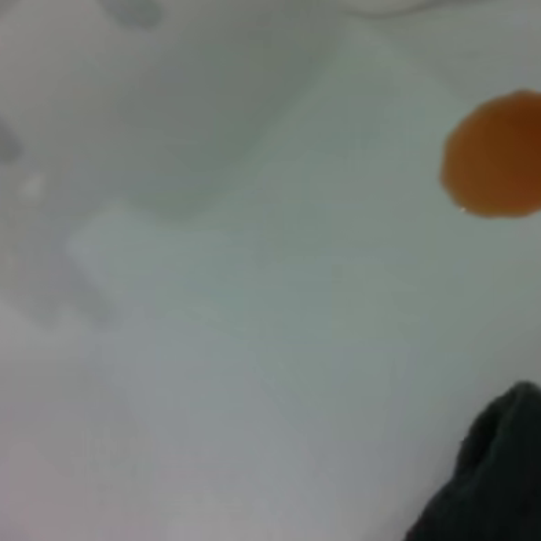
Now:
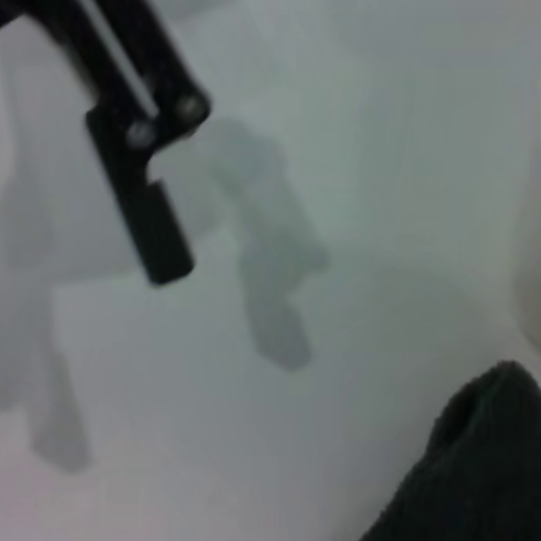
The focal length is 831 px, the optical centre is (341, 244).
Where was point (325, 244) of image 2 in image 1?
[164, 0]
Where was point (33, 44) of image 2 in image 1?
out of view
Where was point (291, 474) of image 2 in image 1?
[191, 179]
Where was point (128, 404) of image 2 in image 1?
[43, 174]
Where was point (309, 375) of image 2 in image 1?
[182, 103]
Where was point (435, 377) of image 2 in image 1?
[287, 67]
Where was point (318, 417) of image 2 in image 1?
[200, 131]
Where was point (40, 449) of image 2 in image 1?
out of view
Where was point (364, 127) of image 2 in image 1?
out of view
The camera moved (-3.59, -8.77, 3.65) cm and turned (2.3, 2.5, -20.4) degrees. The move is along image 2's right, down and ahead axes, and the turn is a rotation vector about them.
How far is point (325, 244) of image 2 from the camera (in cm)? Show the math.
Same point in image 1: (164, 0)
Lens distortion: small
Without the rotation = (164, 0) rotated by (-2.3, -2.5, 20.4) degrees = (219, -19)
Shift in y = -19 - 244 = -263 px
Pixels from centre = -19 - 244 = -263 px
Depth = (focal length * move down - pixels from centre * move ahead) / shift = (831 * (-8.77) - (-263) * 3.65) / (-263) = (-7287.87 - (-959.95)) / (-263) = -6327.92 / (-263) = 24.1 cm
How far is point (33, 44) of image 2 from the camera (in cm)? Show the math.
Same point in image 1: out of view, so can't triangulate
Depth by eye ~ 25.9 cm
